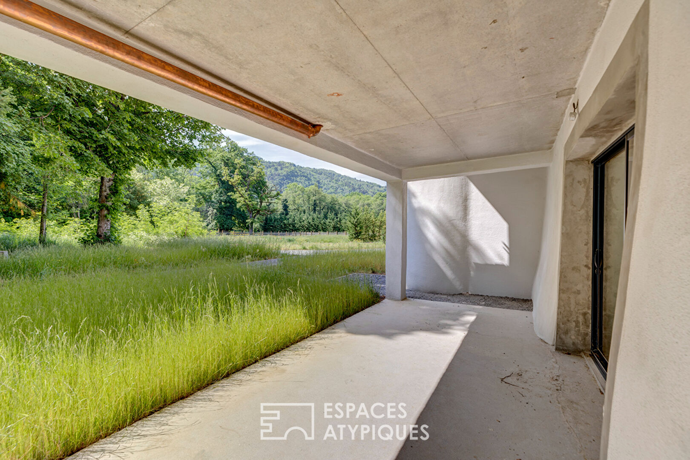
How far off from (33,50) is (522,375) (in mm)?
4065

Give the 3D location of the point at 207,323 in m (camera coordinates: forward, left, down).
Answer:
(2.74, 1.30, 0.88)

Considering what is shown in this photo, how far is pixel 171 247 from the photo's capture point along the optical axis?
849 cm

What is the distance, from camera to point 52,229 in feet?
41.7

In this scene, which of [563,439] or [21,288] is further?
[21,288]

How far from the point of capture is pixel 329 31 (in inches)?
64.4

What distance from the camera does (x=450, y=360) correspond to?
2773 millimetres

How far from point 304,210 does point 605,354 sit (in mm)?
36261

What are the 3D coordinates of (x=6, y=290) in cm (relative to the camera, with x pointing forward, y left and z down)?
(342, 400, 72)

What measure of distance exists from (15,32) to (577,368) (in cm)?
451

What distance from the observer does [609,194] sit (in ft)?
8.23

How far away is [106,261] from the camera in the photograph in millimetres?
6094

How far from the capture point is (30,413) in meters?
1.58

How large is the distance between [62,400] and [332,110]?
282cm

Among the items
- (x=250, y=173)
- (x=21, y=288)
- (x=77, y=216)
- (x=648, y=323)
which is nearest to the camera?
(x=648, y=323)

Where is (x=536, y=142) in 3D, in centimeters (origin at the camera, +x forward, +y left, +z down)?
(360, -238, -108)

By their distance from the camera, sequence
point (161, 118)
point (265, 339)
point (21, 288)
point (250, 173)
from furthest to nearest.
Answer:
point (250, 173) → point (161, 118) → point (21, 288) → point (265, 339)

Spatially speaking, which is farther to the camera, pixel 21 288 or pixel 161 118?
pixel 161 118

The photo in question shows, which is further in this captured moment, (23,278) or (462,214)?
(462,214)

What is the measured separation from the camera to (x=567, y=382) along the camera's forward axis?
7.74 ft

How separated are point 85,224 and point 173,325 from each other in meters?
13.5

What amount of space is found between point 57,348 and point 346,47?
3.04 metres

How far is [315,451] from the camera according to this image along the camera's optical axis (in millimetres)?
1623
